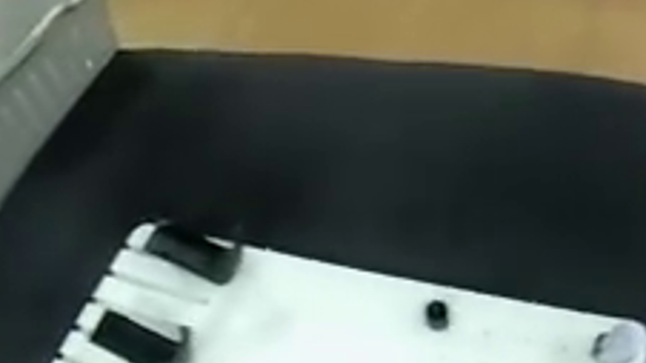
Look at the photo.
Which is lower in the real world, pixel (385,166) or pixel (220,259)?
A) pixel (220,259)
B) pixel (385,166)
B

